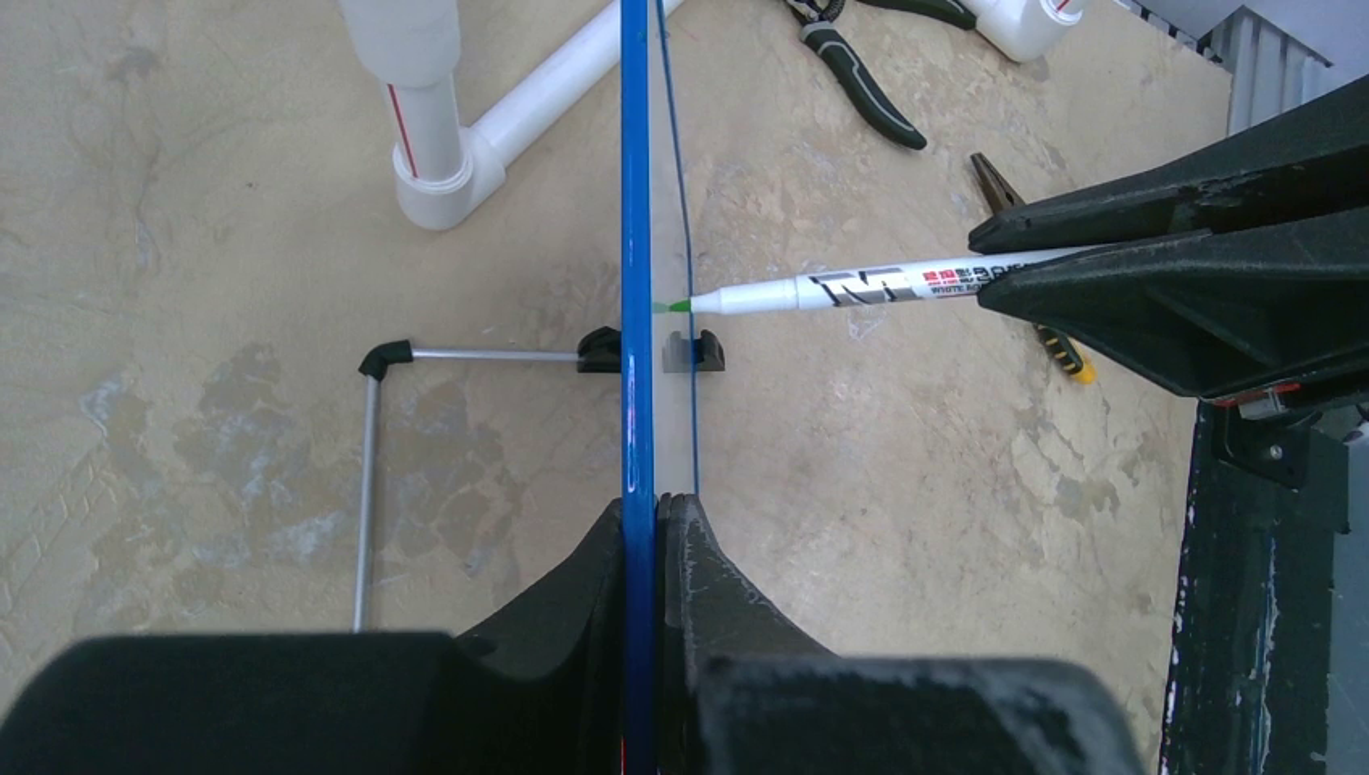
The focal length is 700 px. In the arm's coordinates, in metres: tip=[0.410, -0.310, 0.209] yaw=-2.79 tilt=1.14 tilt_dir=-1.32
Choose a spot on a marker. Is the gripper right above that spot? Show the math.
Marker: pixel (948, 278)
Spot straight below the gripper: (584, 558)
Offset right in the image ≈ 0.076 m
Offset up in the image ≈ 0.061 m
Image right, in the arm's axes = (cos(yaw), sin(yaw)) = (cos(-2.79), sin(-2.79)) = (-0.939, -0.344)
Image up, in the arm's axes = (-sin(yaw), cos(yaw)) = (0.344, -0.939)
Move = offset right × image right + offset up × image up = 0.076 × (-0.939, -0.344) + 0.061 × (0.344, -0.939) = (-0.050, -0.083) m
Target = tip + move = (0.410, -0.310) + (-0.050, -0.083) = (0.360, -0.393) m
Length of the move = √((-0.050)² + (-0.083)²) = 0.097 m
Lined up (within 0.02 m)? 0.097 ≥ 0.02, so no
